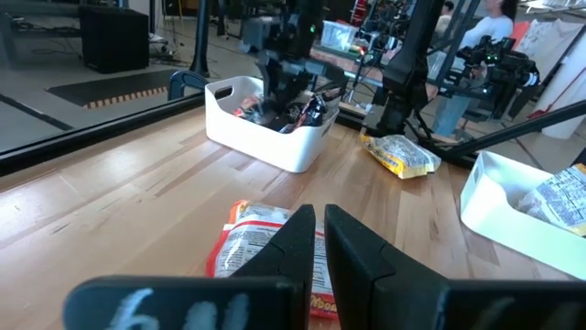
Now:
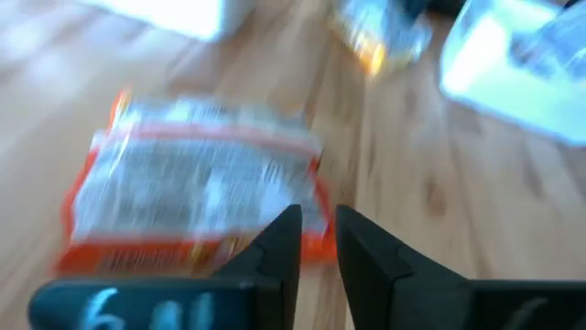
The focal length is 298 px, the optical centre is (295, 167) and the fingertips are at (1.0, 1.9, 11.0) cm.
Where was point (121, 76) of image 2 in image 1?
[237, 189]
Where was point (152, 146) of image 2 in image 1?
[262, 231]
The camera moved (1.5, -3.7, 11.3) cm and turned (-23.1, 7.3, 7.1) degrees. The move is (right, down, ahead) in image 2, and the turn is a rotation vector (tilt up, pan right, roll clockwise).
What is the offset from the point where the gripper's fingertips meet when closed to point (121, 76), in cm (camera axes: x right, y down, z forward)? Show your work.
In image 1: (237, 189)
Lens distortion: small
Without the rotation = (237, 189) rotated by (23.1, -7.3, -7.1) degrees = (188, 74)
Disparity in x = 188 - 121 = 67 px
Pixels from centre = 188 - 295 = -107 px
Depth = (focal length * move right - pixels from centre * move ahead) / disparity = (298 * 1.5 - (-107) * 11.3) / 67 = (447 - (-1209.1)) / 67 = 1656.1 / 67 = 24.7 cm
Right of the camera ≈ -14.5 cm
Down from the camera ≈ -7.7 cm
Offset = (right, down, depth) - fingertips = (-14.5, -7.7, 24.7) - (1.0, 1.9, 11.0) = (-15.5, -9.6, 13.7) cm
Between the fingers? no
